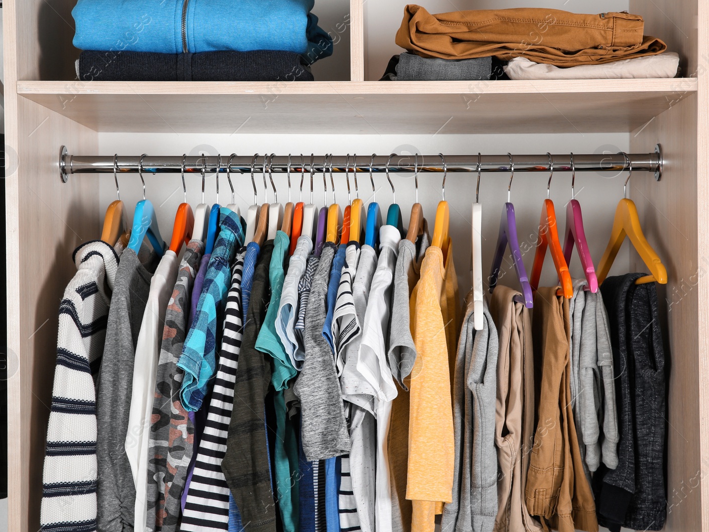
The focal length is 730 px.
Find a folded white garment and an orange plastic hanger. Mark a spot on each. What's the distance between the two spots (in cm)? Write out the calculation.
Folded white garment: pixel (598, 71), depth ~ 100.5 cm
Orange plastic hanger: pixel (551, 243), depth ~ 107.7 cm
Gap in the image plane ~ 23.7 cm
Depth gap = 107.7 - 100.5 = 7.2 cm
Straight-line distance = sqrt(gap in the image plane**2 + depth gap**2) = sqrt(23.7**2 + 7.2**2) = 24.8 cm
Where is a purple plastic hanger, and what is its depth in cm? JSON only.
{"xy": [514, 248], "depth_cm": 106.4}
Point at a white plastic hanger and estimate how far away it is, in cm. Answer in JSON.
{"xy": [477, 254], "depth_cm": 104.0}
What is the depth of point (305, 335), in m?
0.973
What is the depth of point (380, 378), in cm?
97.7
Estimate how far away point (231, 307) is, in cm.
100.1
